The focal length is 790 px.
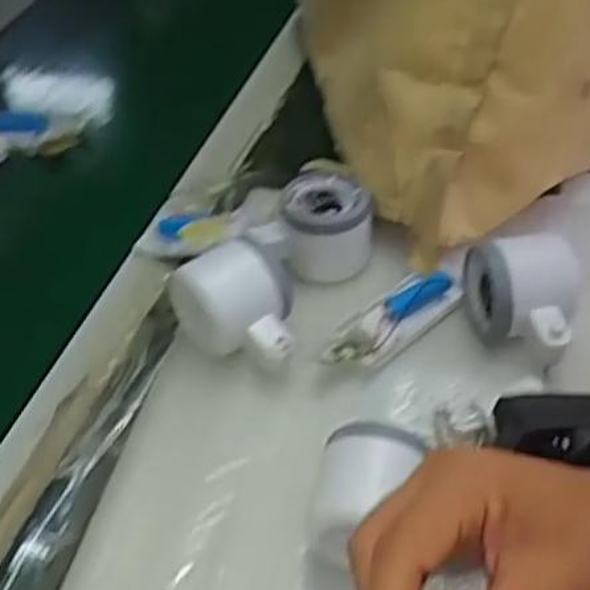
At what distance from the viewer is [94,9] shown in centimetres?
103.2

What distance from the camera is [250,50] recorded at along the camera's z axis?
3.491ft

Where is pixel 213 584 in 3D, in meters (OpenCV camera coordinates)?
(-0.041, 0.144, 0.389)

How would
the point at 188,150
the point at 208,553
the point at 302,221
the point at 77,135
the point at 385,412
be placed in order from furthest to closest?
the point at 188,150 > the point at 77,135 > the point at 302,221 > the point at 385,412 > the point at 208,553

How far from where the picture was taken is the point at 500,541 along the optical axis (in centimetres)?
26.9

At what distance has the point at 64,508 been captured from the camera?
42.1 centimetres

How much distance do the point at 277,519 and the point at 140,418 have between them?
10.4cm

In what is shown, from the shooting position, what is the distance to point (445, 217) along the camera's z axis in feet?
1.699

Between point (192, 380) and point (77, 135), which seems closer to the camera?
point (192, 380)

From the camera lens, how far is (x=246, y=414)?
0.447 m

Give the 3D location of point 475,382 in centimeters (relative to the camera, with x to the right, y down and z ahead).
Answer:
(10.5, 5.1, 45.5)

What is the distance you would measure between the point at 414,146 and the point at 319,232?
0.088 m

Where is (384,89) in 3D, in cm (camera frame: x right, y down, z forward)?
(5.8, -13.2, 51.3)

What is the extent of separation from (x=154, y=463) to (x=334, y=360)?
0.380 ft

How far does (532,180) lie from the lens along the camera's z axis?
53.2 cm

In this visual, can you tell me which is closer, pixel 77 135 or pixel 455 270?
pixel 455 270

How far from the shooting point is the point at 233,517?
1.347 feet

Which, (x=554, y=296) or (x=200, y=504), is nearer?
(x=200, y=504)

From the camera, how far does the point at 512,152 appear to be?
512 millimetres

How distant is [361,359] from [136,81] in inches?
34.30

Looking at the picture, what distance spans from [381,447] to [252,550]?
0.089 meters

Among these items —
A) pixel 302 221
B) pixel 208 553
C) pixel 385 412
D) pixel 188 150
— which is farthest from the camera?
pixel 188 150

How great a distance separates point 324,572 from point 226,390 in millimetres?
125
